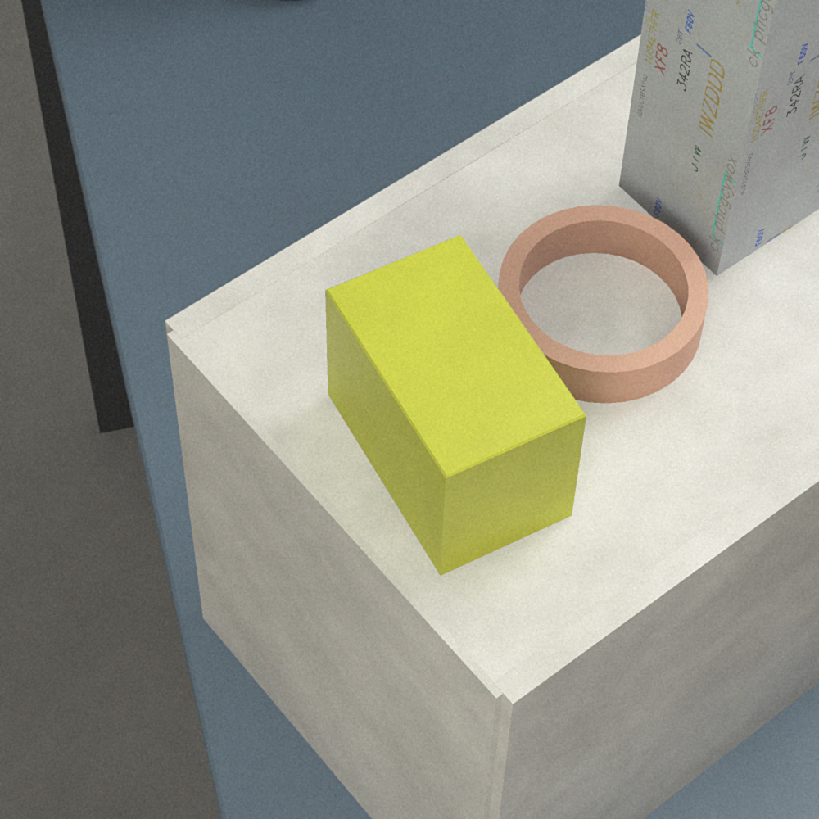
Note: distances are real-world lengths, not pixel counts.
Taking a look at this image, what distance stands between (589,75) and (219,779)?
41.4 cm

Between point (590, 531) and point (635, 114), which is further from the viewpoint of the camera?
point (635, 114)

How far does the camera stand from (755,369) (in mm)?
991

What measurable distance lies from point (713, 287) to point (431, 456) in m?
0.211

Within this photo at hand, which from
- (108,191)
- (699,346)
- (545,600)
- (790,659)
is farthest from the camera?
(108,191)

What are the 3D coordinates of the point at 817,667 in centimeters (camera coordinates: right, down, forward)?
(21.8, 13.8, 117.6)

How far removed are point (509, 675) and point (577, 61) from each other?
25.74 inches

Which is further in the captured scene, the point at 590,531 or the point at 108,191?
the point at 108,191

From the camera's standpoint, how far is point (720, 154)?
0.963 meters

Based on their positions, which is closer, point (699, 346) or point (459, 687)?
point (459, 687)

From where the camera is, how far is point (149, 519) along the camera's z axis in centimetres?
210.9

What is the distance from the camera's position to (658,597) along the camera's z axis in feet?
3.030

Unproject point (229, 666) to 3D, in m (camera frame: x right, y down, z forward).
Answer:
(-0.098, 0.140, 1.200)

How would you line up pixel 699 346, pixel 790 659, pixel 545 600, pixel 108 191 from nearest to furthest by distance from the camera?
pixel 545 600 → pixel 699 346 → pixel 790 659 → pixel 108 191

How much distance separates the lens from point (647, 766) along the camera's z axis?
109.1 centimetres

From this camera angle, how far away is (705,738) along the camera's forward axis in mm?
1126

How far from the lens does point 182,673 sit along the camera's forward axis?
2017mm

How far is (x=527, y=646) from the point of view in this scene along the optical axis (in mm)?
910

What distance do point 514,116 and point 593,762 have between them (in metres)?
0.313

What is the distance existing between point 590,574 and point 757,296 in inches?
6.69

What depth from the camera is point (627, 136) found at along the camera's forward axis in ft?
3.342

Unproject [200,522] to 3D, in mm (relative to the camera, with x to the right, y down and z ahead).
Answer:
(-106, 57, 1118)

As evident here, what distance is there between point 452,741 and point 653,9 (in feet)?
1.087
